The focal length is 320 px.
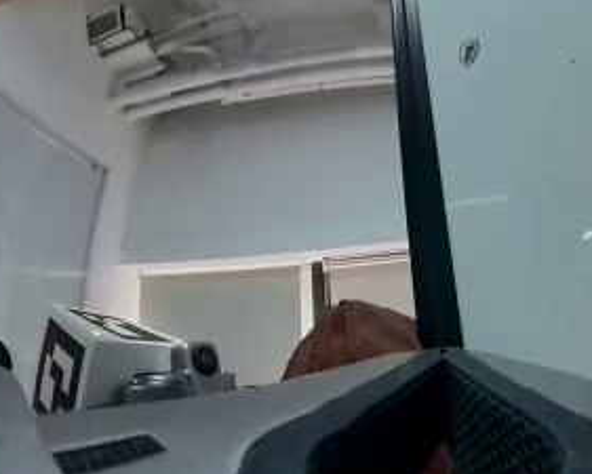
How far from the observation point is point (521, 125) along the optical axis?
0.459 ft

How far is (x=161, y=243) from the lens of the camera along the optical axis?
7.757ft

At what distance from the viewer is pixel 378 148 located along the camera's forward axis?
6.324 ft

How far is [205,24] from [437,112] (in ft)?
8.015

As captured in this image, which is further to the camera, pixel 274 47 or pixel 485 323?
pixel 274 47

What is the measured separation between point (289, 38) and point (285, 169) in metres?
0.961

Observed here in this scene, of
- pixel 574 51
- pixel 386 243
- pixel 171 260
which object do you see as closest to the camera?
pixel 574 51

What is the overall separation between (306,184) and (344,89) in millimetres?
726

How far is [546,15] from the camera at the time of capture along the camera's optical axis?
0.144m

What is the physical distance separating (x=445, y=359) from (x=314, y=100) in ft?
7.529

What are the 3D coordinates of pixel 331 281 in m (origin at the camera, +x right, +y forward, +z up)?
(0.206, 1.968, -0.267)

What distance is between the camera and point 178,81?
213.5cm

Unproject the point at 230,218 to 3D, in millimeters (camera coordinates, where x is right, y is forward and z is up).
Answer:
(-424, 2216, 118)

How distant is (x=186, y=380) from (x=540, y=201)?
0.717 feet

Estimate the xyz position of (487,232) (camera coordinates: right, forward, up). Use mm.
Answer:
(93, 139, 0)

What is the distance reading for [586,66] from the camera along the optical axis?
12.4cm

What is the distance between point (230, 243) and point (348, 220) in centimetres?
77.9

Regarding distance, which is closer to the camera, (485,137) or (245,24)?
(485,137)

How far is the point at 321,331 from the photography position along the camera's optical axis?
0.535ft

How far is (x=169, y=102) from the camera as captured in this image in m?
2.241

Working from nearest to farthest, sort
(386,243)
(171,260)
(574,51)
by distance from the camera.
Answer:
(574,51), (386,243), (171,260)

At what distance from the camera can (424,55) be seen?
18.3 cm

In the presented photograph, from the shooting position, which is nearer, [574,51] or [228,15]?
[574,51]
